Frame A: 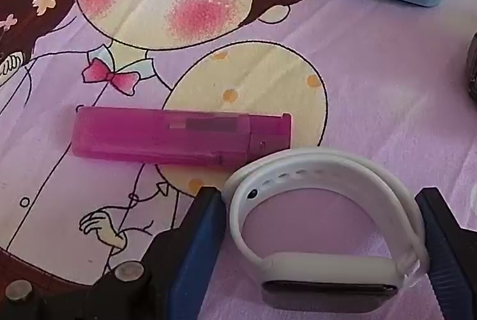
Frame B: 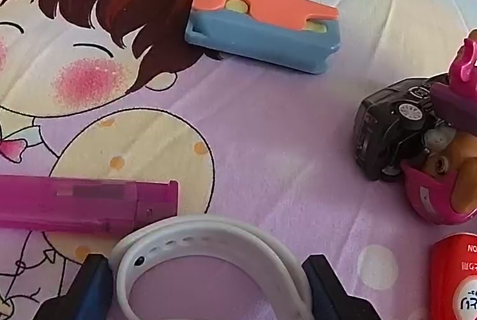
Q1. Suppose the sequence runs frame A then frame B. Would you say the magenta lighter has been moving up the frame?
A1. no

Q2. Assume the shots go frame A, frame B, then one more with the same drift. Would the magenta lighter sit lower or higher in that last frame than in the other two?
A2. lower

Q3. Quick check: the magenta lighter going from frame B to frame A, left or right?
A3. right

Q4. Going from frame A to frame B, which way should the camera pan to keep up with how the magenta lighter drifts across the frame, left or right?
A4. left

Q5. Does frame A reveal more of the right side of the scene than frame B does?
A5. no

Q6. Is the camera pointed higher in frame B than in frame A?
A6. yes

